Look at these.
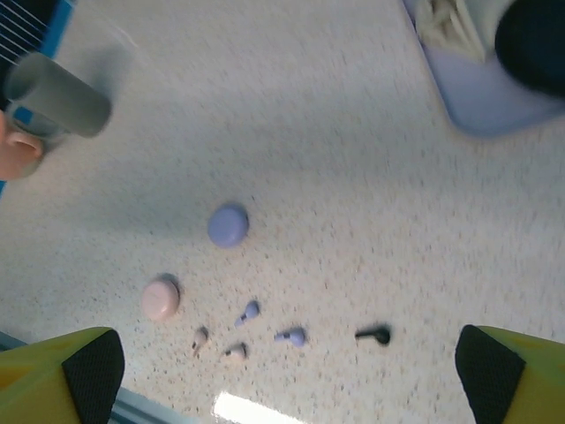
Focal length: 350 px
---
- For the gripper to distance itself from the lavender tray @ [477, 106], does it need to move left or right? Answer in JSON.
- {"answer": "left"}
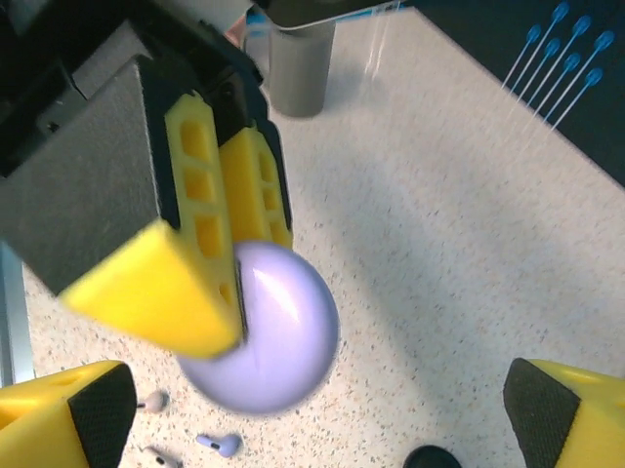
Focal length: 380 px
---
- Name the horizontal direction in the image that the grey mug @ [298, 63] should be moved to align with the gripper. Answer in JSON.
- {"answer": "right"}
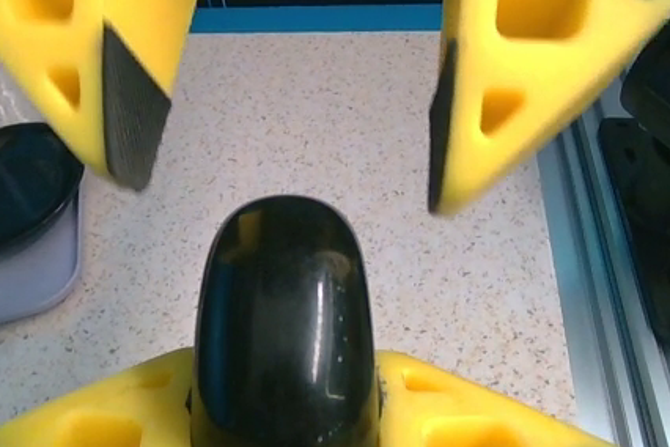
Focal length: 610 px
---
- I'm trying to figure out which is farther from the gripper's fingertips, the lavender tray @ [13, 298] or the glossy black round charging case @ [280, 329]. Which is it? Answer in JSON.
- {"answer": "lavender tray"}
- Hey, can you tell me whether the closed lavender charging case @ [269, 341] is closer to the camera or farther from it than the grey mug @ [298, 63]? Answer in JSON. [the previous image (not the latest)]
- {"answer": "closer"}
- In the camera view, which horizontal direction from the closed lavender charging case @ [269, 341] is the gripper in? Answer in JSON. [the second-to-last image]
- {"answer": "right"}
